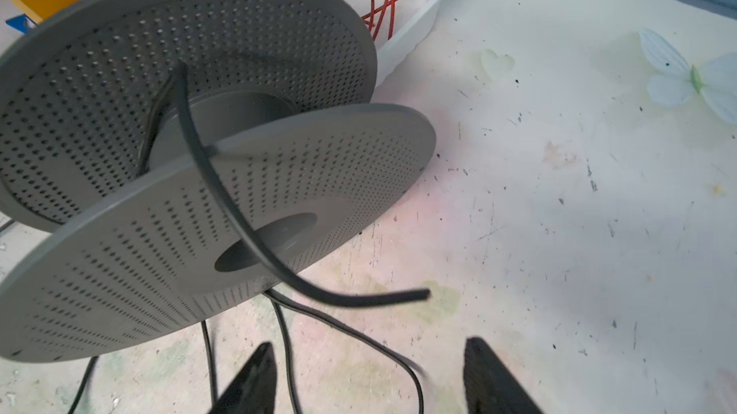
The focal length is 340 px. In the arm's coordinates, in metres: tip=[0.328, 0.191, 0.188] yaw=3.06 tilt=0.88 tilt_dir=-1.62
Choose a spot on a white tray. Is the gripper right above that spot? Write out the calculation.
White tray: pixel (424, 14)
Going straight down, the gripper lands at: (371, 335)
Offset right in the picture ≈ 0.047 m
Offset up in the picture ≈ 0.222 m
Picture right, in the arm's axes = (cos(yaw), sin(yaw)) = (cos(3.06), sin(3.06)) = (-0.997, 0.082)
Picture up, in the arm's axes = (-sin(yaw), cos(yaw)) = (-0.082, -0.997)
Move = offset right × picture right + offset up × picture up = 0.047 × (-0.997, 0.082) + 0.222 × (-0.082, -0.997) = (-0.065, -0.217) m
Goal = tip + move = (0.328, 0.191) + (-0.065, -0.217) = (0.263, -0.026) m
Distance to move = √((-0.065)² + (-0.217)²) = 0.227 m
Lined up (within 0.02 m)? 0.227 ≥ 0.02, so no
